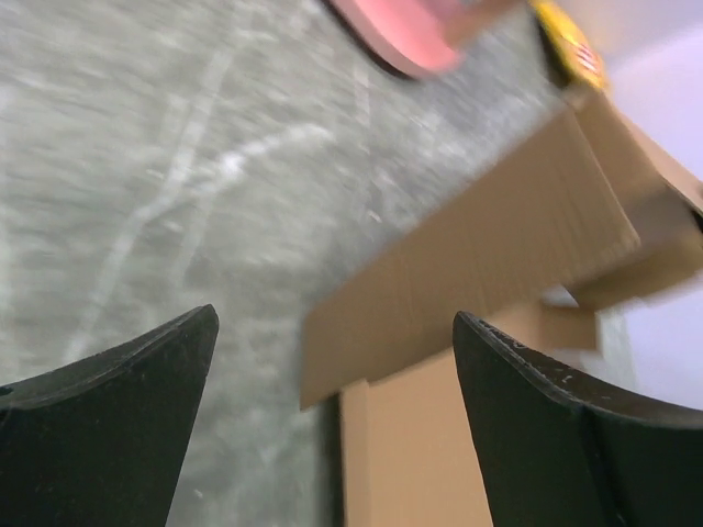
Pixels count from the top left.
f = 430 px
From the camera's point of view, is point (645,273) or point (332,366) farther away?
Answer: point (645,273)
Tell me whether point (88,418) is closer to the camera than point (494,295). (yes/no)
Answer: yes
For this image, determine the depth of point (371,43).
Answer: 0.349 m
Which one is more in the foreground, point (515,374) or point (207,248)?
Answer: point (515,374)
